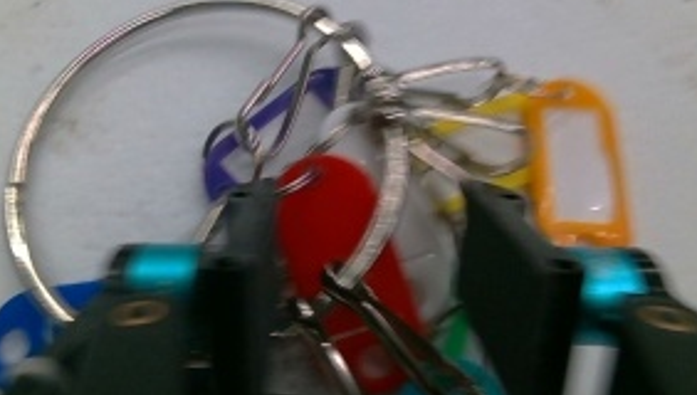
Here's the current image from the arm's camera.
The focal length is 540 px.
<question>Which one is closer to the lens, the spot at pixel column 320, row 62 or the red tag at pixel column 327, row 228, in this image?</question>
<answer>The red tag at pixel column 327, row 228</answer>
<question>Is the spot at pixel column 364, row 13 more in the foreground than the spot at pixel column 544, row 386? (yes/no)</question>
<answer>No</answer>
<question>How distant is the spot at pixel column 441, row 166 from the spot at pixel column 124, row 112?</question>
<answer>About 78 mm</answer>
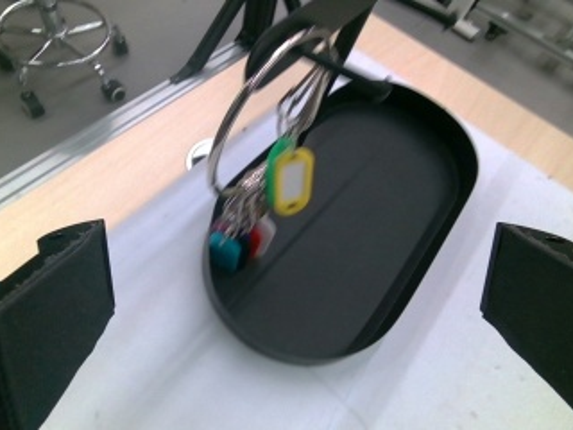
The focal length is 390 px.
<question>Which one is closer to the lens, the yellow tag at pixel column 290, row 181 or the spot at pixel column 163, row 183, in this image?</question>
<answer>The yellow tag at pixel column 290, row 181</answer>
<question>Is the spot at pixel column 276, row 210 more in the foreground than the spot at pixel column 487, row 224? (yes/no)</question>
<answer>Yes</answer>
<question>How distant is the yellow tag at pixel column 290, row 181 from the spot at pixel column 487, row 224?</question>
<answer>About 237 mm</answer>
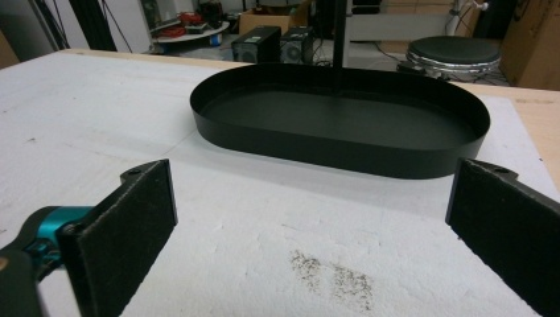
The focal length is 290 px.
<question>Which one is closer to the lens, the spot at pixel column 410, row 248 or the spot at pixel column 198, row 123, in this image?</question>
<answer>The spot at pixel column 410, row 248</answer>
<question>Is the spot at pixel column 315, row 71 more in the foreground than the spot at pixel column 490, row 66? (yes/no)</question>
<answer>Yes</answer>
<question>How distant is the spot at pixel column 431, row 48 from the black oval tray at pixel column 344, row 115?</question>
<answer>About 969 mm</answer>
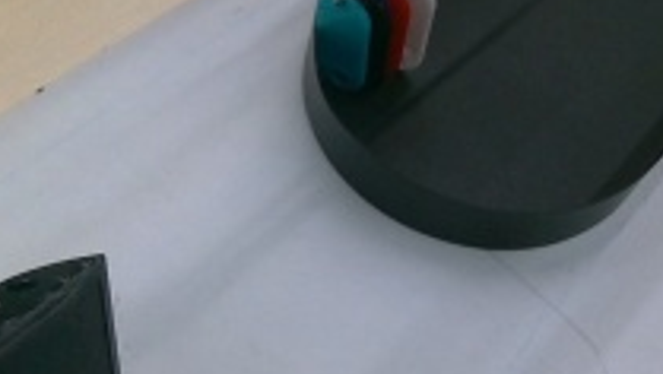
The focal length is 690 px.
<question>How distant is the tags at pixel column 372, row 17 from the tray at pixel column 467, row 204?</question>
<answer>About 77 mm</answer>
